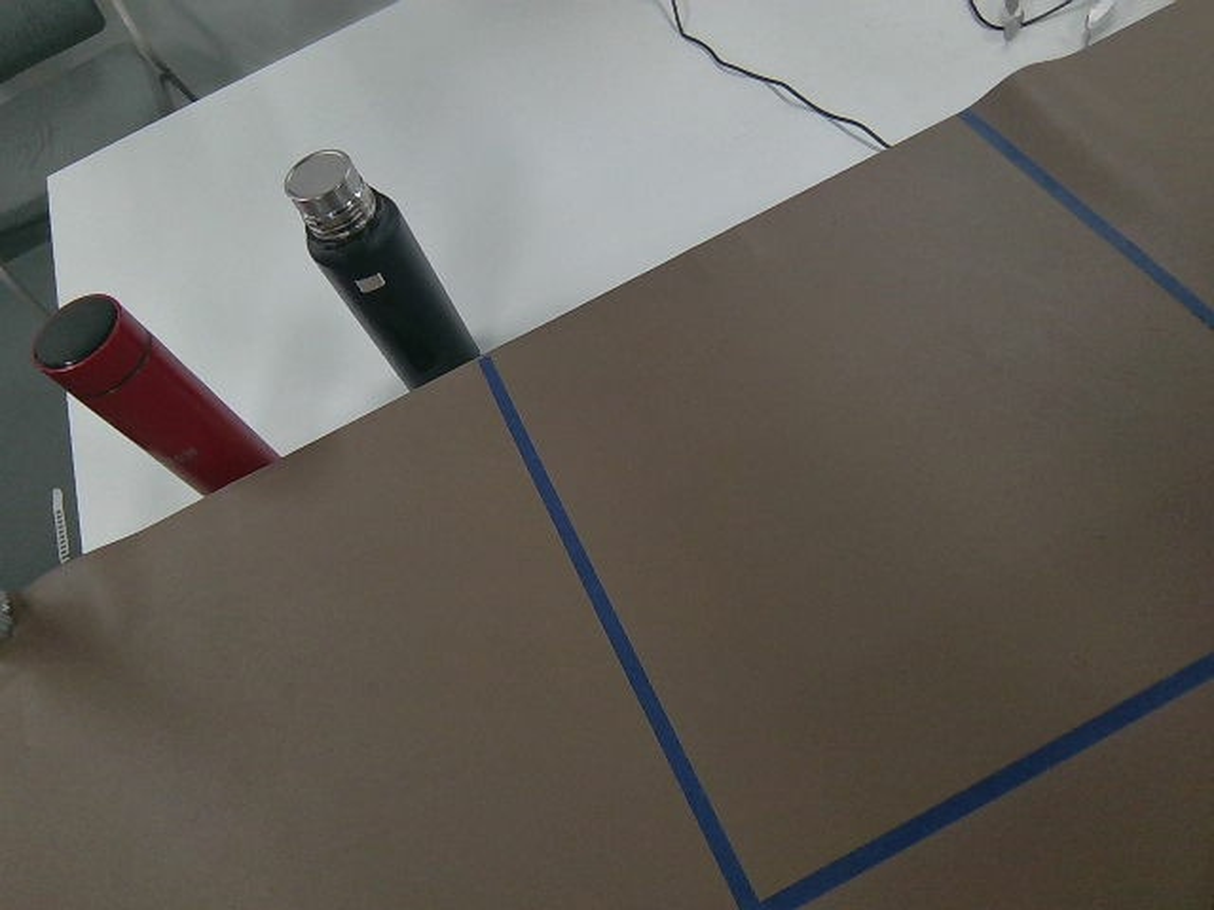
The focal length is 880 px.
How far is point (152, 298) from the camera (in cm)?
92.2
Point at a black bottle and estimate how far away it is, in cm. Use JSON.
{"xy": [380, 277], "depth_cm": 62.0}
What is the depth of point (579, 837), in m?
0.46
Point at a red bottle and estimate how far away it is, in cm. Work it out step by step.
Pixel: (143, 408)
Endpoints: (121, 433), (185, 366)
Apparent size = sqrt((185 - 121)**2 + (433 - 366)**2) = 93 px
True size ~ 6.2 cm
Distance from the camera = focal length * true size / apparent size = 880 * 6.2 / 93 = 58.7 cm
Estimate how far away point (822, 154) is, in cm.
81.1
